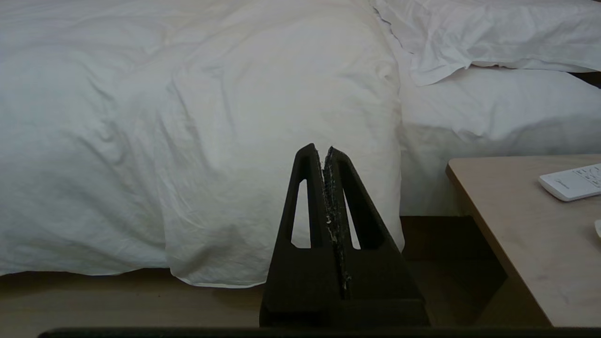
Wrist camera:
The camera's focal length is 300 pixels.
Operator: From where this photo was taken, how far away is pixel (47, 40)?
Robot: approximately 69.9 centimetres
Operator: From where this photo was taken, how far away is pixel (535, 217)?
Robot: approximately 41.3 centimetres
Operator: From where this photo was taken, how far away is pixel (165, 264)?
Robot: approximately 62.6 centimetres
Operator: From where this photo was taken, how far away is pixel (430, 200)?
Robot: approximately 60.7 centimetres
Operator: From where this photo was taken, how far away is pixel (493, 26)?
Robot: approximately 56.6 centimetres
